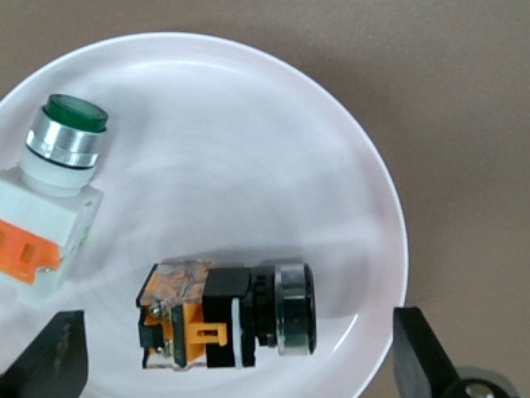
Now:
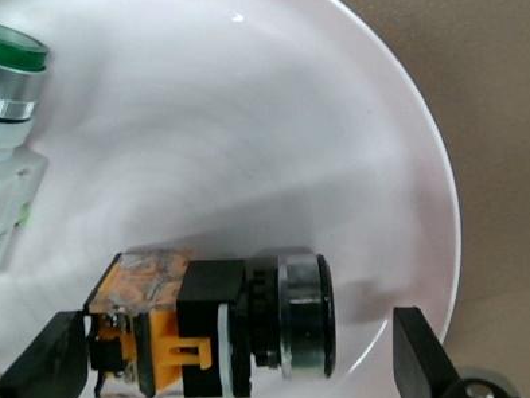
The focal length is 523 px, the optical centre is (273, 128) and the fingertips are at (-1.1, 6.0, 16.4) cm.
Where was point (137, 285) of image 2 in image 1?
[172, 286]
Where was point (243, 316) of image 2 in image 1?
[250, 306]
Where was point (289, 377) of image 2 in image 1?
[283, 353]
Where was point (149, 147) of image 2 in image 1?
[179, 184]
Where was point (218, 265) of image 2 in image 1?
[231, 272]
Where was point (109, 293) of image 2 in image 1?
[153, 292]
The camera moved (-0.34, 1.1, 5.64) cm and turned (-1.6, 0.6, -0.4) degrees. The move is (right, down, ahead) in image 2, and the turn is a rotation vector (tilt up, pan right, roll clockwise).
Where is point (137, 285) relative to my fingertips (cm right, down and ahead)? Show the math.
Match in image 1: (172, 286)
Lens distortion: small
With the camera's turn undone = (172, 286) rotated by (1.6, -0.6, 0.4) degrees = (166, 270)
Parallax in x = 166 - 137 = 29 px
Pixels from centre = 166 - 273 = -107 px
Depth = (focal length * move right - pixels from centre * move ahead) / parallax = (523 * (-0.34) - (-107) * 5.64) / 29 = (-177.82 - (-603.48)) / 29 = 425.66 / 29 = 14.7 cm
Right of the camera = (x - centre x) * depth / focal length = (137 - 273) * 14.7 / 523 = -3.8 cm
Down from the camera = (y - centre y) * depth / focal length = (285 - 128) * 14.7 / 523 = 4.4 cm
Offset = (right, down, depth) - fingertips = (-3.8, 4.4, 14.7) - (-1.1, 6.0, 16.4) = (-2.7, -1.6, -1.7) cm
Between the fingers? maybe
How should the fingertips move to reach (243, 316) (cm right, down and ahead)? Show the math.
Match in image 1: (250, 306)
Lens distortion: small
With the camera's turn undone = (250, 306) rotated by (1.6, -0.6, 0.4) degrees = (244, 290)
Parallax in y = 290 - 316 = -26 px
Pixels from centre = 290 - 128 = 162 px
Depth = (focal length * move down - pixels from centre * move ahead) / parallax = (523 * 1.1 - 162 * 5.64) / (-26) = (575.3 - 913.68) / (-26) = -338.38 / (-26) = 13.0 cm
Right of the camera = (x - centre x) * depth / focal length = (243 - 273) * 13.0 / 523 = -0.7 cm
Down from the camera = (y - centre y) * depth / focal length = (316 - 128) * 13.0 / 523 = 4.7 cm
Offset = (right, down, depth) - fingertips = (-0.7, 4.7, 13.0) - (-1.1, 6.0, 16.4) = (0.4, -1.3, -3.4) cm
Between the fingers? maybe
